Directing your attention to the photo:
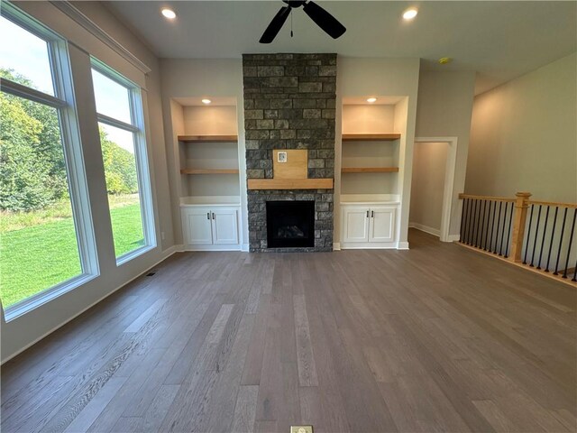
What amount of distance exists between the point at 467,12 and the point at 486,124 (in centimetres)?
367

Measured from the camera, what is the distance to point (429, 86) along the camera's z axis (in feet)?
14.2

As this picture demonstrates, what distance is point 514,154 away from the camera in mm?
4707

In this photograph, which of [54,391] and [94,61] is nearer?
[54,391]

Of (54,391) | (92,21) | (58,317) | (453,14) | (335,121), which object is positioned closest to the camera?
(54,391)

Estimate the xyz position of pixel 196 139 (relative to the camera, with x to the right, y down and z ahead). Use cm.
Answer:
(-172, -145, 412)

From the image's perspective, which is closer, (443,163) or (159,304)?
(159,304)

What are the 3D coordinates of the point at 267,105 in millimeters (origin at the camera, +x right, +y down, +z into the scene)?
(-365, -1905, 3791)

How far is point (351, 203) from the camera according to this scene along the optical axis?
13.8 feet

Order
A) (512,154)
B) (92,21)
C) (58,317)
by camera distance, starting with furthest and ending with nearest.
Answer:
(512,154)
(92,21)
(58,317)

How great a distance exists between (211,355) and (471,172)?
7.13 m

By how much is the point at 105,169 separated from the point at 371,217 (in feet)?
13.7

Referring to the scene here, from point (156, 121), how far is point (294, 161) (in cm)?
241

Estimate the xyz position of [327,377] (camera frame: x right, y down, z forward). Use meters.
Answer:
(0.26, 1.06, 1.45)

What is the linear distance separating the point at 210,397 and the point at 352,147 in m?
4.43

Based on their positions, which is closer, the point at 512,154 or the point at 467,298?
the point at 467,298

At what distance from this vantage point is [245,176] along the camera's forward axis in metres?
4.04

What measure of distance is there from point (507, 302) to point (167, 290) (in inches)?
151

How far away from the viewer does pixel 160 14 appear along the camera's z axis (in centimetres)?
275

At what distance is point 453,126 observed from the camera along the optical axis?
4.39 meters

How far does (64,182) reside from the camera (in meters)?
2.20

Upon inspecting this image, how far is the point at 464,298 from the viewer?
2436mm

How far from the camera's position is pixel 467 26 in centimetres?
301
